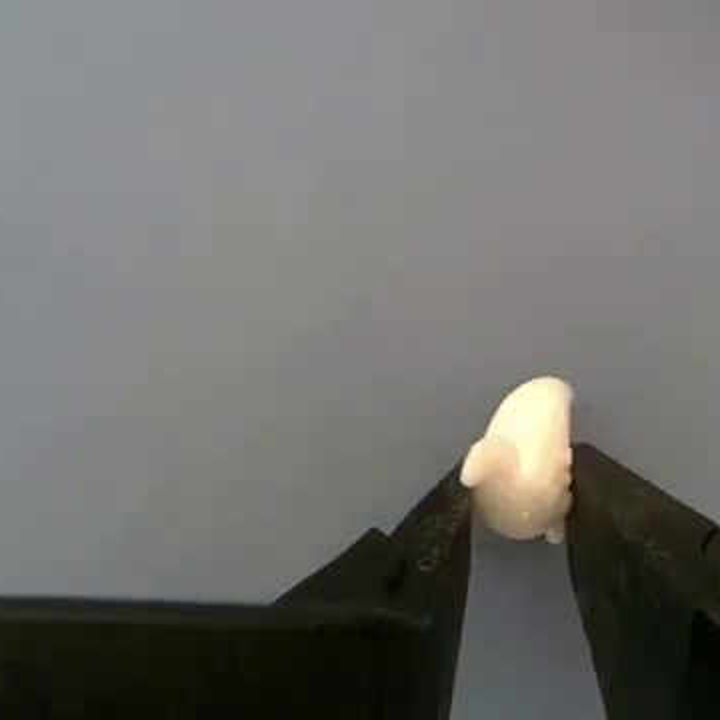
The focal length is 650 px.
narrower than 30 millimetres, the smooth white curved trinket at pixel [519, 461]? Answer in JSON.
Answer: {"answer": true}
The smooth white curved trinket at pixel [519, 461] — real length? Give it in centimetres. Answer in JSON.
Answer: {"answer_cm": 2.5}
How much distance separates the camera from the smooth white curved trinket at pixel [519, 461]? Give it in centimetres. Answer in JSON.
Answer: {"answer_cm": 10.3}
